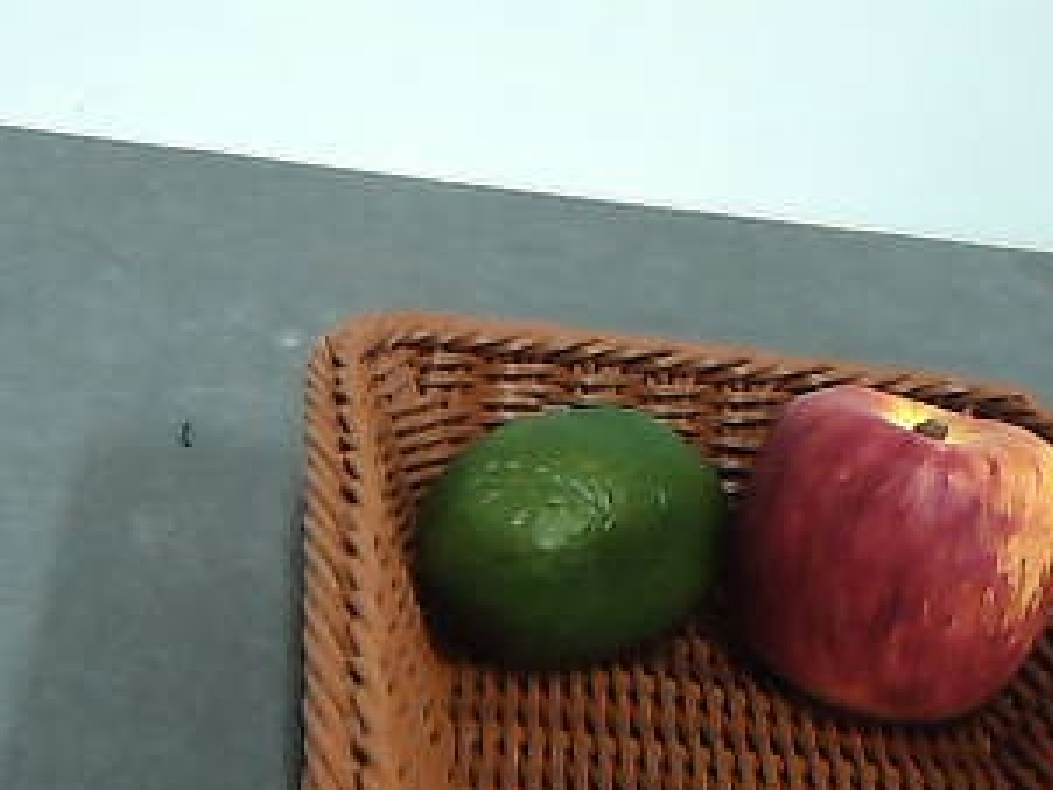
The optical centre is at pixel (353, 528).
> Locate the red-yellow apple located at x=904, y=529 in 3D relative to the camera. Output x, y, z in meters, where the axes are x right, y up, z backward.
(0.116, 0.000, -0.335)
